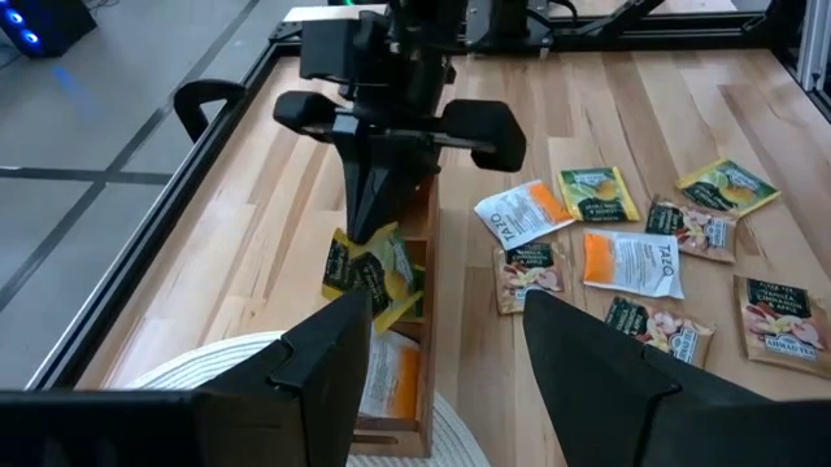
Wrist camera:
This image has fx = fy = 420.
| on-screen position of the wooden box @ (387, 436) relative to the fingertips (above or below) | below |
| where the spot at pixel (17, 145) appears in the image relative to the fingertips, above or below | above |
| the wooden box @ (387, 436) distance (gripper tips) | 185 mm |
